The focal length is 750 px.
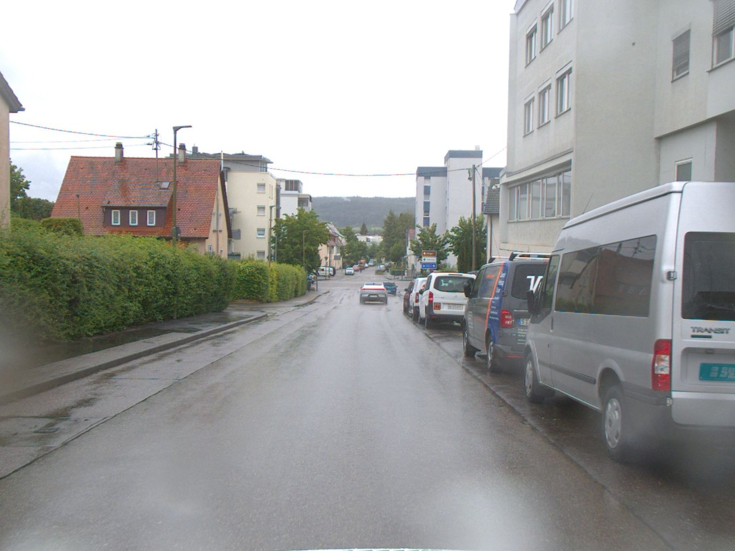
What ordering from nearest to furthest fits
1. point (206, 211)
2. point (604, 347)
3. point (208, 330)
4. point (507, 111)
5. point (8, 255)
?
point (604, 347)
point (8, 255)
point (208, 330)
point (507, 111)
point (206, 211)

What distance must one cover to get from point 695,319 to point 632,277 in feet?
2.52

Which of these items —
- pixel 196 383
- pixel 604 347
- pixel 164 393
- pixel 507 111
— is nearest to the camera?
pixel 604 347

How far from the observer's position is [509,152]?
41.3 m

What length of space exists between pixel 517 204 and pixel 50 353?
30216mm

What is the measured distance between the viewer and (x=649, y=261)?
5.90m

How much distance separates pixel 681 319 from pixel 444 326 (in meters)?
20.4

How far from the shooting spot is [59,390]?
10.3 m

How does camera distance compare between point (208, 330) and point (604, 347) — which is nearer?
point (604, 347)

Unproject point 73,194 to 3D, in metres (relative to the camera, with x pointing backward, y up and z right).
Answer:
(-50.50, 5.26, -19.91)

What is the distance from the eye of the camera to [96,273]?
16513 mm

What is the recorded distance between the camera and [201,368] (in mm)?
13135

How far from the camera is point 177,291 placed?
78.0 feet

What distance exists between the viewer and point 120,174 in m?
51.8

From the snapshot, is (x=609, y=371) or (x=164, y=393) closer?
(x=609, y=371)

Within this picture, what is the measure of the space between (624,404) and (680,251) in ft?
4.68

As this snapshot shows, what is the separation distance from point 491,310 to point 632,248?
7652 mm

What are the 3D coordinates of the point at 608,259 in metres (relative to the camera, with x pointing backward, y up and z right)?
(-6.10, 0.13, 1.94)

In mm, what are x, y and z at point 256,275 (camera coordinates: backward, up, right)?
(-46905, 24, -6996)

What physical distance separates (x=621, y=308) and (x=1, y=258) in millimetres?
9916

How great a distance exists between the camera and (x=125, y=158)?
5278 centimetres

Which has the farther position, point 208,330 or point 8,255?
point 208,330

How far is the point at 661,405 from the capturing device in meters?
5.86
